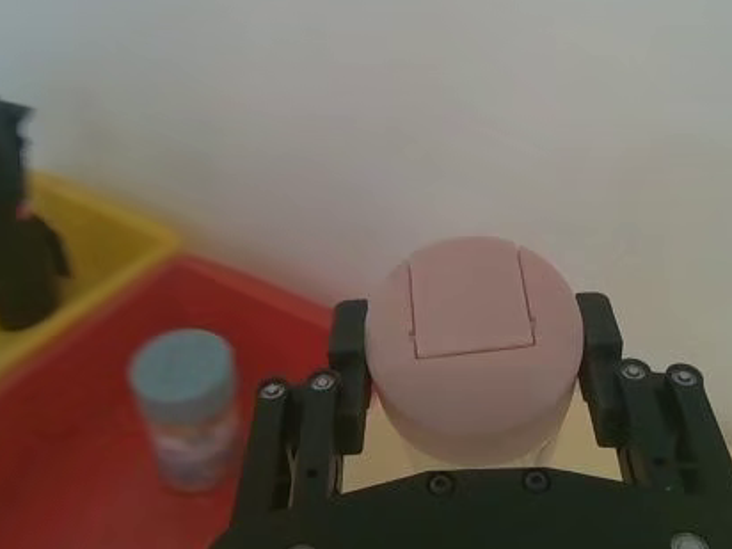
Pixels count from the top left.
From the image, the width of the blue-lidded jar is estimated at 1.7 inches.
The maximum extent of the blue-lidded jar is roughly 3.5 inches.
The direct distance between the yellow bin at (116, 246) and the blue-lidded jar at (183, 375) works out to 6.8 inches.
